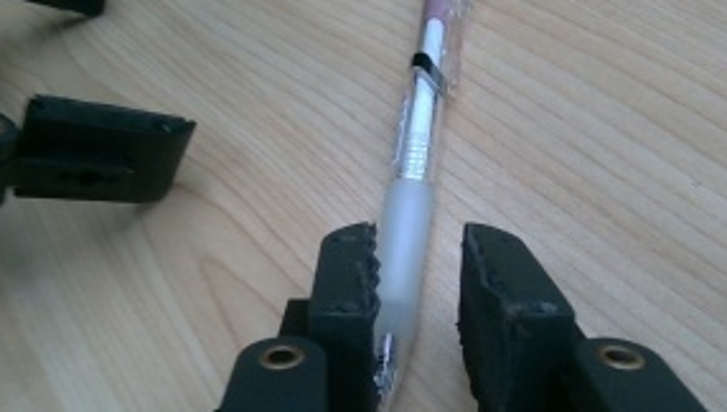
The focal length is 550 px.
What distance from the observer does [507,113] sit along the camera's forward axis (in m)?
0.150

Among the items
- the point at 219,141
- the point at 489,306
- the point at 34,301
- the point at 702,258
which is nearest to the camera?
the point at 489,306

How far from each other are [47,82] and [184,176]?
7.6cm

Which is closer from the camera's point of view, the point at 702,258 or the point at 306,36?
the point at 702,258

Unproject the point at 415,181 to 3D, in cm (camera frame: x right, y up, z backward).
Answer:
(1.2, 0.6, -13.2)

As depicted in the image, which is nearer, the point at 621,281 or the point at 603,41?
the point at 621,281

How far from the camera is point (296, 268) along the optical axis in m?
0.135

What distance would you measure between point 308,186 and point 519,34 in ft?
0.257

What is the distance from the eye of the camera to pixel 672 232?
0.123 metres

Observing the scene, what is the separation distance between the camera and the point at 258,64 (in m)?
0.179

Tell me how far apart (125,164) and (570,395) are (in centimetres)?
11.1

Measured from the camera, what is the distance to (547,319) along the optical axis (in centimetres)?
7.1

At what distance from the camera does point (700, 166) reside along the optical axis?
132 millimetres

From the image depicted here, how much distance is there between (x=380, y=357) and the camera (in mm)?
112

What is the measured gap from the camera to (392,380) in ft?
0.367

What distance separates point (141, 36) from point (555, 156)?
5.81 inches

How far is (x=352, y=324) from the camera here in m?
0.072

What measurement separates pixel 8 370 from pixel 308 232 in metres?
0.080

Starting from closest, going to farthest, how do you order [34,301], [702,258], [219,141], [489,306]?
[489,306]
[702,258]
[34,301]
[219,141]

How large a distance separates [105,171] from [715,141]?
0.147 meters

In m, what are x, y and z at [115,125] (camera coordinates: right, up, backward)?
(-0.057, 0.018, -0.129)

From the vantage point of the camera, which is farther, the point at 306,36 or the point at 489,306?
the point at 306,36

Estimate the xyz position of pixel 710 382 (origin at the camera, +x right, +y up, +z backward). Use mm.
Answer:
(68, -35, -105)
